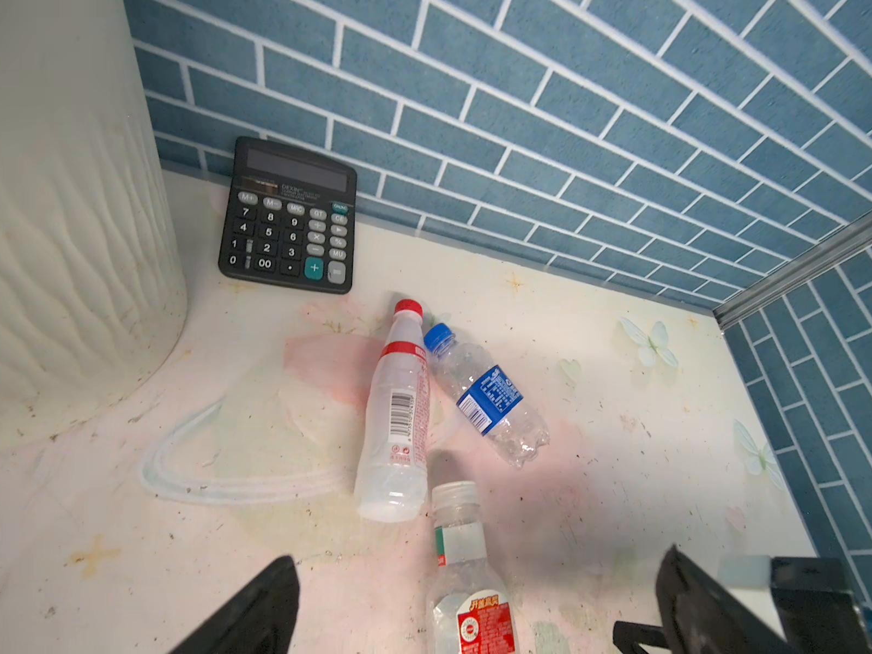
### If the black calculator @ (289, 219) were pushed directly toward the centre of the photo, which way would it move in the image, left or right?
right

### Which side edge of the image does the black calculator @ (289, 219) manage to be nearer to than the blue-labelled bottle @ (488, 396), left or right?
left

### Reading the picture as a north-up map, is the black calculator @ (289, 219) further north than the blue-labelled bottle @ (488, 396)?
yes

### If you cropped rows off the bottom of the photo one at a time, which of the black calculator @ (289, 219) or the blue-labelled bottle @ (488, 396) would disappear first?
the blue-labelled bottle

